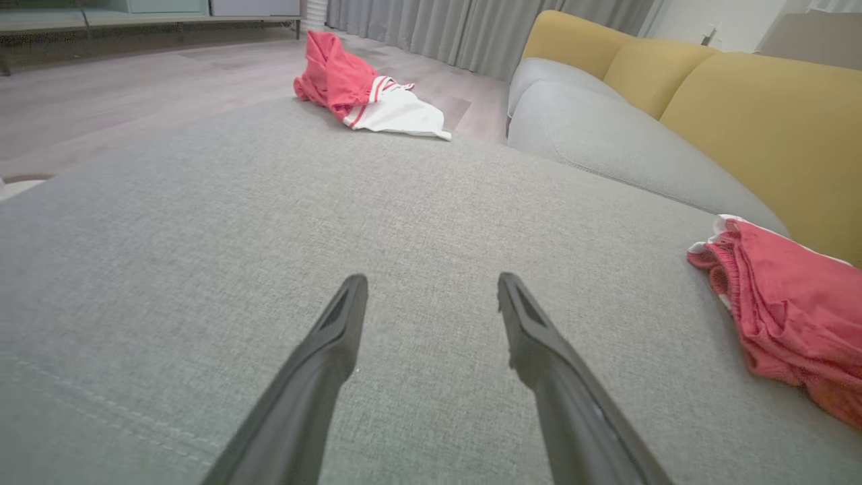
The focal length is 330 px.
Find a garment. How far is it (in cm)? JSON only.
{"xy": [375, 105], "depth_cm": 39.0}
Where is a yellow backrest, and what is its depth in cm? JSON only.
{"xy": [764, 110], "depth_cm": 88.2}
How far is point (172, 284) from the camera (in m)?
0.18
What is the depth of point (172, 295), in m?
0.17
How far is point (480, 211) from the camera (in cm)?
28.2
